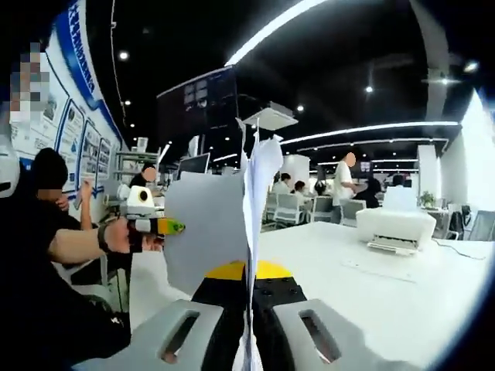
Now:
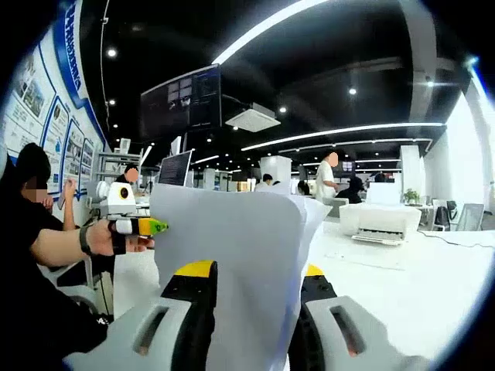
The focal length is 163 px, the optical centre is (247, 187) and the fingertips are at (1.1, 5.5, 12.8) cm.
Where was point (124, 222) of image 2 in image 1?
[143, 221]
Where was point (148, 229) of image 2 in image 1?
[166, 228]
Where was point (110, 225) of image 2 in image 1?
[129, 223]
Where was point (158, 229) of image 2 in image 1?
[175, 228]
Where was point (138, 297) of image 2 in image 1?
[154, 297]
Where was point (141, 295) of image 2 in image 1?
[157, 295]
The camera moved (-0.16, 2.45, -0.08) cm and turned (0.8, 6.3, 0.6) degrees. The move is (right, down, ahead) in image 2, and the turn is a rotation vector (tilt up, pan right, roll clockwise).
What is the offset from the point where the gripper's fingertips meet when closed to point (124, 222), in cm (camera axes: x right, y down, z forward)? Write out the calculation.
Match in image 1: (143, 221)
Lens distortion: too large to triangulate
Depth ~ 20.1 cm
Right of the camera ~ -19.7 cm
Down from the camera ~ 5.5 cm
From the fingertips = (right, down, depth) - fingertips = (-19.7, 5.5, 20.1) - (1.1, 5.5, 12.8) = (-20.8, 0.0, 7.3) cm
If I closed now, would that point be between the fingertips? no
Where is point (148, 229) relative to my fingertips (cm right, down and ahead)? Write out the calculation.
Match in image 1: (166, 228)
Lens distortion: too large to triangulate
Depth ~ 21.0 cm
Right of the camera ~ -15.2 cm
Down from the camera ~ 6.3 cm
From the fingertips = (right, down, depth) - fingertips = (-15.2, 6.3, 21.0) - (1.1, 5.5, 12.8) = (-16.3, 0.8, 8.2) cm
If I closed now, would that point be between the fingertips? no
